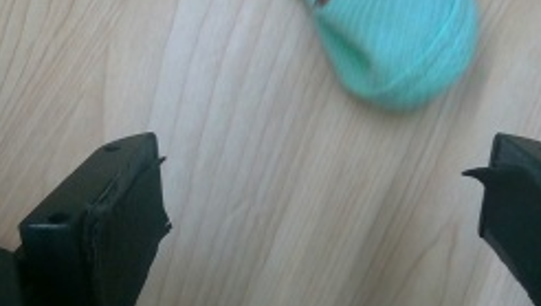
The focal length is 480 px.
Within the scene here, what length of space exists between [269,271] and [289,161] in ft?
0.122

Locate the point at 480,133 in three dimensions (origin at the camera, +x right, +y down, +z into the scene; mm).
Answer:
(68, -6, 151)

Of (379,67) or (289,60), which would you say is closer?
(379,67)

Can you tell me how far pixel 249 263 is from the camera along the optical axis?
0.158 metres

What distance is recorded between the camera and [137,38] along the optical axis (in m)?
0.182

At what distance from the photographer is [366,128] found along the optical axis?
15.9 cm

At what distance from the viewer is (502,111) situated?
151mm

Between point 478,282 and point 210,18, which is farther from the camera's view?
point 210,18

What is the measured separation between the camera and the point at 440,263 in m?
0.146

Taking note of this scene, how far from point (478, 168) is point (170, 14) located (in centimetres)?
12.1

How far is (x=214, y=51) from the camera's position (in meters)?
0.174

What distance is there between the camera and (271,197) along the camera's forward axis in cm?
16.0

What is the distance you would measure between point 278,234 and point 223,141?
37mm

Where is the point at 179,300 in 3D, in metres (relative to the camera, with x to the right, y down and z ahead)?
(-0.031, 0.050, 0.160)

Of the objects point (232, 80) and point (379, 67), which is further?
point (232, 80)

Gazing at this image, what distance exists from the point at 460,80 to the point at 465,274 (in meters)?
0.062

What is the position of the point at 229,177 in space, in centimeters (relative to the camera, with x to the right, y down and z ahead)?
(-1.4, 0.8, 16.4)

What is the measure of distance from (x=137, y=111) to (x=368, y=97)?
3.28 inches

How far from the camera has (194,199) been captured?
165 millimetres

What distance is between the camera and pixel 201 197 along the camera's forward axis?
165 millimetres

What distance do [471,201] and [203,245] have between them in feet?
0.292
